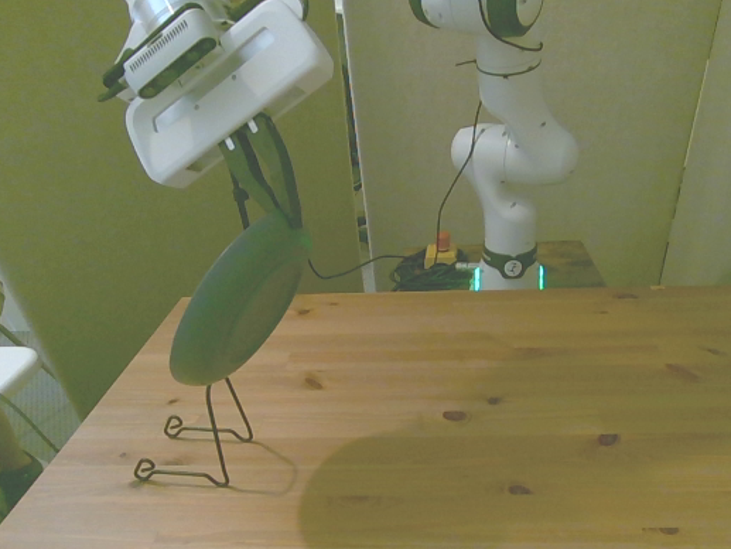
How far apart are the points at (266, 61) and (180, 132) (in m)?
0.10
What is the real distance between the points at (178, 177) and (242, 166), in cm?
7.5
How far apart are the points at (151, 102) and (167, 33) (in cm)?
6.4
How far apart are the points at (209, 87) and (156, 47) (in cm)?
4.9
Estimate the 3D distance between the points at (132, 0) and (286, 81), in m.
0.15
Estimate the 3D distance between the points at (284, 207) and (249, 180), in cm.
4.2
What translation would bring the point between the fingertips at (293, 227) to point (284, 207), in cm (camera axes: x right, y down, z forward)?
-0.4, -1.5, -1.2
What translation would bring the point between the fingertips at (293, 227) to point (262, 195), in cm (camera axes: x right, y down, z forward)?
-2.6, -2.6, -0.8
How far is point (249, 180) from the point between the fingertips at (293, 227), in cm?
5.5
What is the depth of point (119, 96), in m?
0.49
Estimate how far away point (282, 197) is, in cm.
48.1
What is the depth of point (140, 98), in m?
0.49
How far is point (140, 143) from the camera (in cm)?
50.0
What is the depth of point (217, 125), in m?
0.48
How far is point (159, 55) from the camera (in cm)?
46.7
